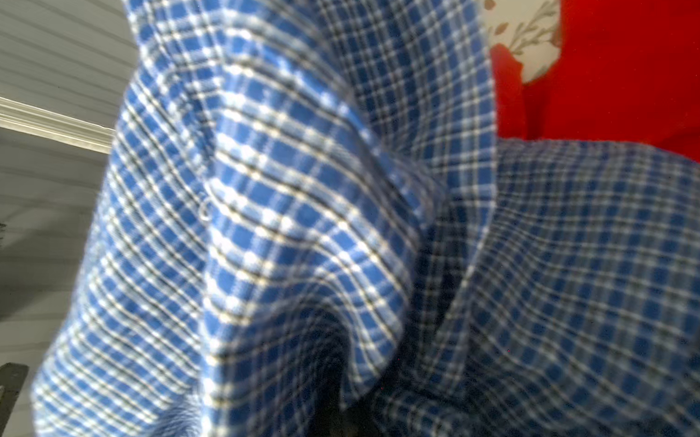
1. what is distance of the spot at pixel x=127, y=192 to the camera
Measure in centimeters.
7.6 centimeters or so.
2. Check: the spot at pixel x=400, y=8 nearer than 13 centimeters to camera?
Yes.
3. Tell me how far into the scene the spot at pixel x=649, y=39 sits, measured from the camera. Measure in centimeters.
The camera is 14.8 centimeters from the spot at pixel x=649, y=39.
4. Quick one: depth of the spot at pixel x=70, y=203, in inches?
Approximately 28.2 inches.
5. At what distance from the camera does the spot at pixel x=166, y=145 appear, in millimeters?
Approximately 74 millimeters.
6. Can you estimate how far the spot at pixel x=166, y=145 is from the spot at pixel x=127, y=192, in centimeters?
1.5 centimeters or so.
